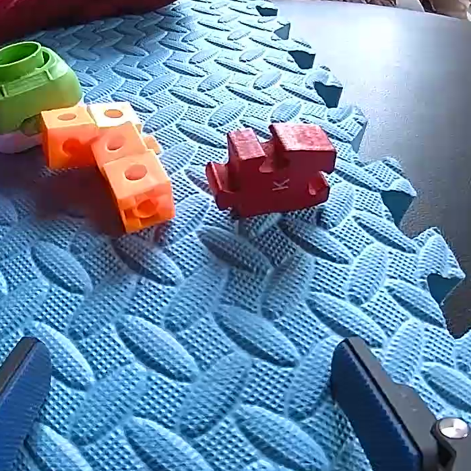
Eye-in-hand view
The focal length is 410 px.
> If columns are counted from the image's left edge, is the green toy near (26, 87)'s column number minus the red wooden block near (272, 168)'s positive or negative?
negative
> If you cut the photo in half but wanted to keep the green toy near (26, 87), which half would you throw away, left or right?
right
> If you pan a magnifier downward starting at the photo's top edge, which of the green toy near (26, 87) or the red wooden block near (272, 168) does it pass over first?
the green toy
